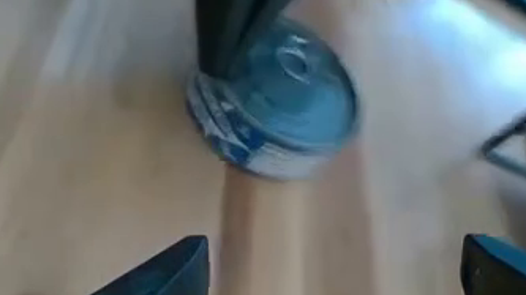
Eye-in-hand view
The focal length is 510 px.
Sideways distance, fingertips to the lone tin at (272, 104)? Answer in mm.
21 left
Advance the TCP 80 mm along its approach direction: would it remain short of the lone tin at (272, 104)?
Yes.
